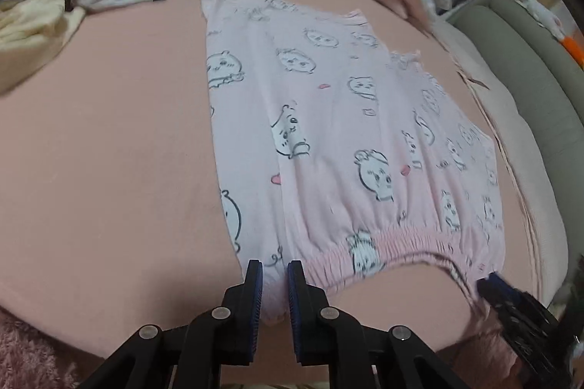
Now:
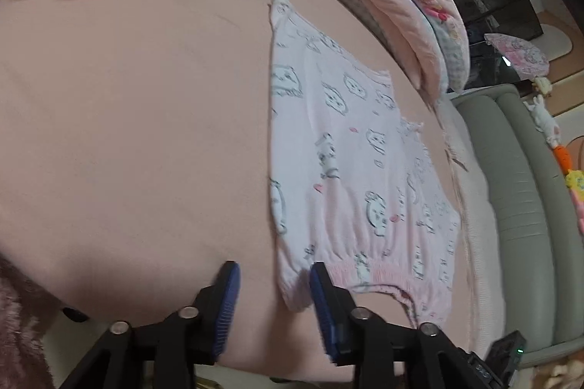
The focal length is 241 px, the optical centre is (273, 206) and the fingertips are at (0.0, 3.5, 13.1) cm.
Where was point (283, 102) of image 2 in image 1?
[220, 94]
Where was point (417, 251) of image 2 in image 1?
[447, 198]
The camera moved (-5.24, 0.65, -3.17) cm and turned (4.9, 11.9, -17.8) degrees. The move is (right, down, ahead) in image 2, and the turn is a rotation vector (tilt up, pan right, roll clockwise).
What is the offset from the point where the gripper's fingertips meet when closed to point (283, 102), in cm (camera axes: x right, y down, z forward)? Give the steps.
Match in image 1: (220, 94)
Lens distortion: large, but it mostly cancels out here
Corrected for the turn = (220, 94) rotated by (-4.9, -11.9, 17.8) degrees = (204, 94)
Parallax in x = 204 - 283 = -79 px
Pixels from centre = 204 - 273 = -69 px
Depth = (focal length × move right - pixels from centre × move ahead) / parallax = (241 × (-5.24) - (-69) × (-3.17)) / (-79) = (-1262.84 - 218.73) / (-79) = -1481.57 / (-79) = 18.8 cm
Right of the camera ≈ 0.8 cm
Down from the camera ≈ -8.6 cm
Offset = (right, down, depth) - fingertips = (0.8, -8.6, 18.8) - (0.0, 3.5, 13.1) = (0.8, -12.1, 5.7) cm
Is that point where the fingertips would close? no
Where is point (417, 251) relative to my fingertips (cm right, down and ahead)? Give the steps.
Match in image 1: (447, 198)
Lens distortion: too large to triangulate
Depth by eye ≈ 26.0 cm
Right of the camera ≈ 18.2 cm
Down from the camera ≈ 5.7 cm
Offset = (right, down, depth) - fingertips = (18.2, 5.7, 26.0) - (0.0, 3.5, 13.1) = (18.2, 2.2, 12.9) cm
Is that point where the fingertips would close? no
